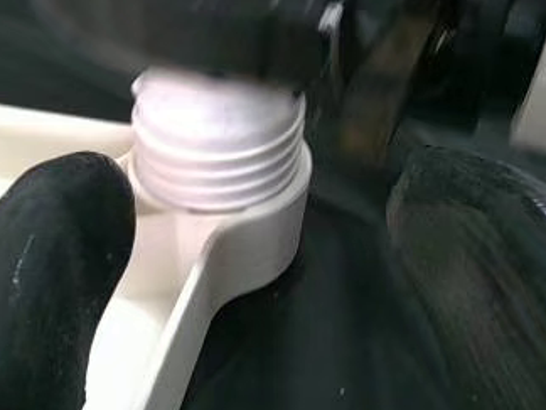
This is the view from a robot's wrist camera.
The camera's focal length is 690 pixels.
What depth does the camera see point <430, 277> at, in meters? 0.087 m
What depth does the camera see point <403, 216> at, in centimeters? 9.4 cm
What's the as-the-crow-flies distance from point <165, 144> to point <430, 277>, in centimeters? 8.6 cm
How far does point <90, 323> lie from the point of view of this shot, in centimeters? 7.8 cm
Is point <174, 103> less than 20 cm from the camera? yes
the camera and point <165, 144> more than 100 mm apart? yes
